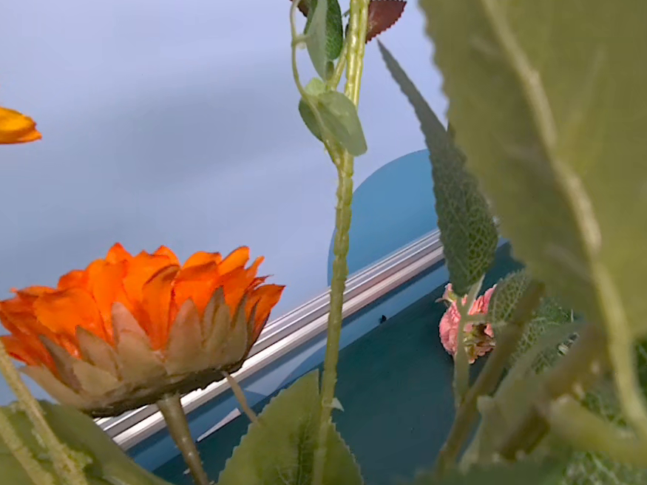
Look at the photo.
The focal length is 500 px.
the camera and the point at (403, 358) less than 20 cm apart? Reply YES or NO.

NO

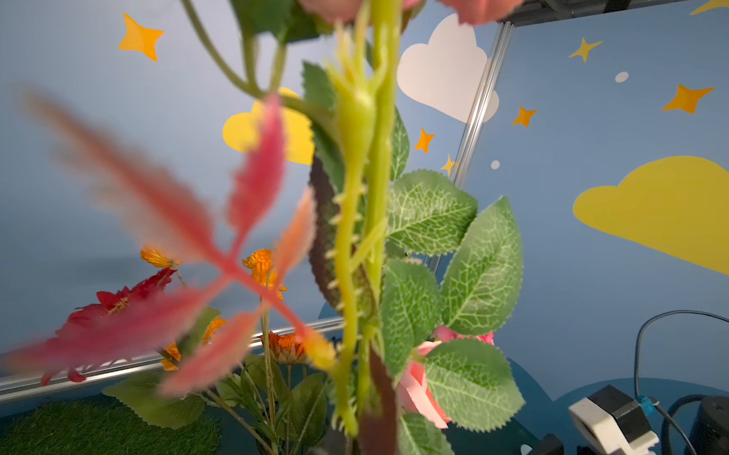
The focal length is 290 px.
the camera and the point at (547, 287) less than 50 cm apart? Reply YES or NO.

NO

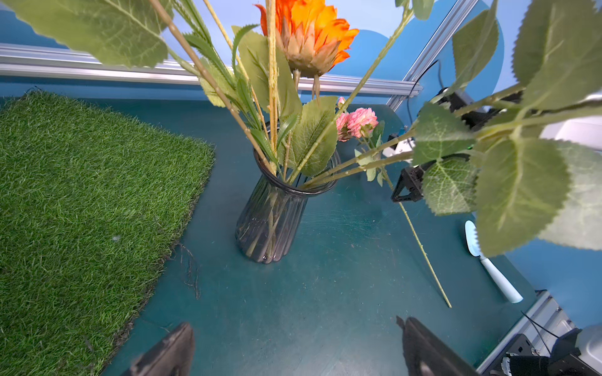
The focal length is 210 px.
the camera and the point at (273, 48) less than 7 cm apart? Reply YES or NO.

NO

